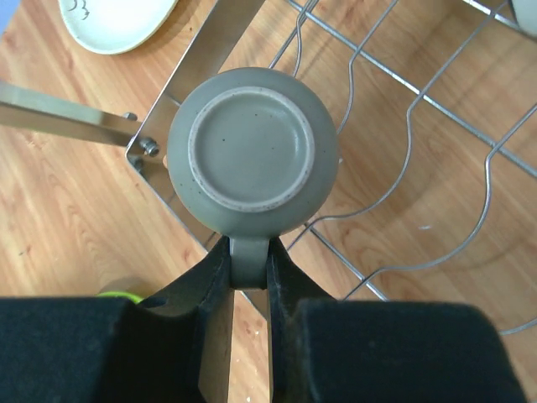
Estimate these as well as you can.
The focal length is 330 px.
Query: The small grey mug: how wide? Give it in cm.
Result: I'd estimate 5.6 centimeters.
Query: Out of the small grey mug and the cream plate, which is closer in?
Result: It's the small grey mug.
